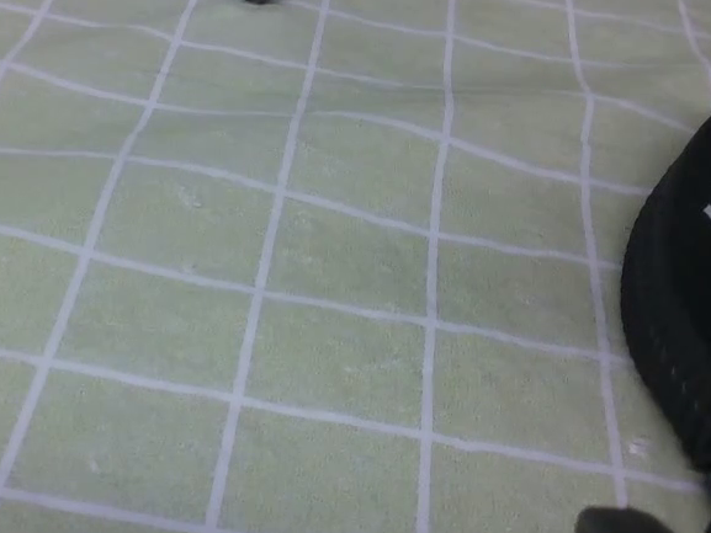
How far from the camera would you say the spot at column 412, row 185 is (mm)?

349 mm.

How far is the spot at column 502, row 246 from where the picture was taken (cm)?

34 cm.

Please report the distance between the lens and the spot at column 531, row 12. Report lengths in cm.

45 cm.

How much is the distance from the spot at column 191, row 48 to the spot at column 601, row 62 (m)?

0.16 m.

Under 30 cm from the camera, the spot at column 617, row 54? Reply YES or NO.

NO.

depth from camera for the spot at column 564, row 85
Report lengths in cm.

41 cm.

